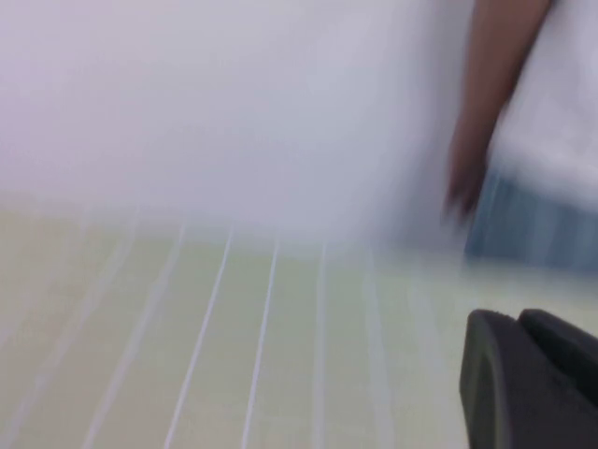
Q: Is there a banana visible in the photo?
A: No, there is no banana visible in the photo.
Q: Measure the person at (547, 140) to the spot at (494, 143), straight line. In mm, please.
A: 82 mm
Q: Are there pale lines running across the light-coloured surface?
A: Yes, several pale lines run across the surface.
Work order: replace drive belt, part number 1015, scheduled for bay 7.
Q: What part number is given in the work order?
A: Part number 1015.
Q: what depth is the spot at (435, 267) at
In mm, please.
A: 598 mm
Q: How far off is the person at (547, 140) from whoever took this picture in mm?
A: 661 mm
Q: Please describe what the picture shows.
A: The picture shows a blurry view of a pale greenish-beige surface with light lines, a whitish background, part of a person in a white top at the upper right, and a dark gripper at the lower right.
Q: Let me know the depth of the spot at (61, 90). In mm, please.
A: 766 mm
